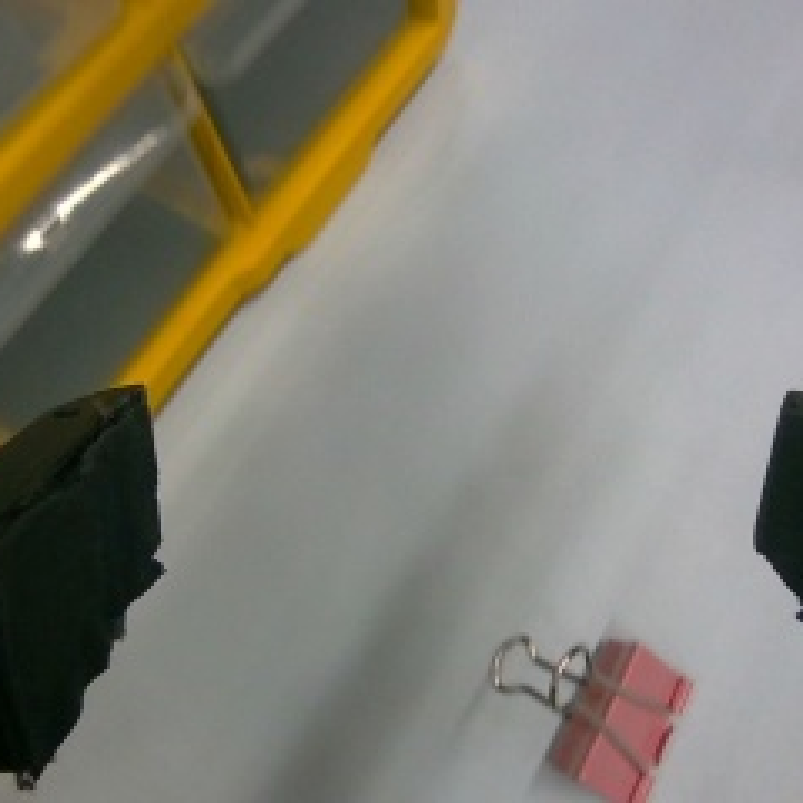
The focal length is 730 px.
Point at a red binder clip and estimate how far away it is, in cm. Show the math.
Location: (623, 704)
Edges: (492, 669), (666, 740)
Size in the image = sqrt((666 - 492)^2 + (740 - 669)^2) = 188 px
Real size: about 5.4 cm
Distance from the camera = focal length * real size / size in the image = 730 * 5.4 / 188 = 21.0 cm
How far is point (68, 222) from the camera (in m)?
0.189
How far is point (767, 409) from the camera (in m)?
0.253
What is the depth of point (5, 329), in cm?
18.5
